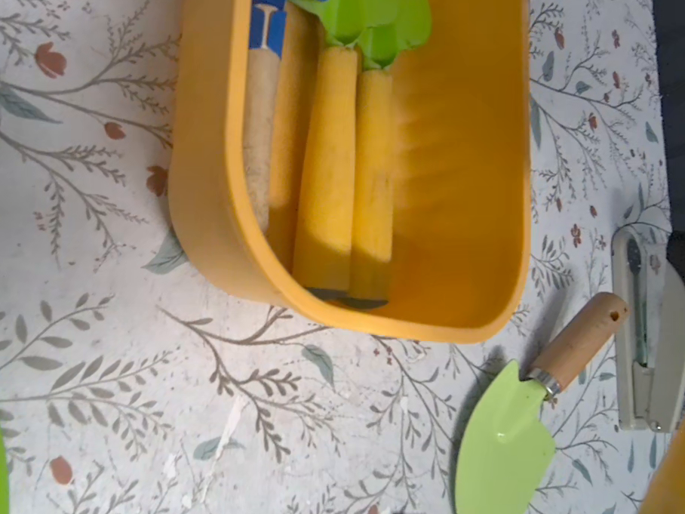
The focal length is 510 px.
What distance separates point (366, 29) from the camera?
0.240 meters

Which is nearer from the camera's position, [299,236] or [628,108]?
[299,236]

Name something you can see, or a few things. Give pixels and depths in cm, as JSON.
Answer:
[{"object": "shallow yellow-orange plastic storage box", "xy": [474, 118], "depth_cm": 27.8}]

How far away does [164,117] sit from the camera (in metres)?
0.193

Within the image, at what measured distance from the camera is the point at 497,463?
32.9 cm

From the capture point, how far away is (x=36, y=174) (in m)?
0.156

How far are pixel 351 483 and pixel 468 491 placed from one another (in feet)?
0.294

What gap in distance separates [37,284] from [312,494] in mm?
149

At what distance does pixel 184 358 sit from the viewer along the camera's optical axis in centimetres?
19.1

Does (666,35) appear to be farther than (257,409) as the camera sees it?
Yes

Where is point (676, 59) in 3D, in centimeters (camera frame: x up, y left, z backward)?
(20.8, -35.9, -67.0)

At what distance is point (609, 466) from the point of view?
447mm

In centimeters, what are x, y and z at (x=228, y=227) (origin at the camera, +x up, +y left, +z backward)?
(0.8, 3.4, -14.7)

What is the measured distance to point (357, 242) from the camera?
23.1 centimetres

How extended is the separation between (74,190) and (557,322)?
35.1 centimetres

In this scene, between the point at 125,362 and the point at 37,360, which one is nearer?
the point at 37,360

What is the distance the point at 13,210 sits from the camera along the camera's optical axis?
15.0 cm

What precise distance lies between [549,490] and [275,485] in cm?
23.5
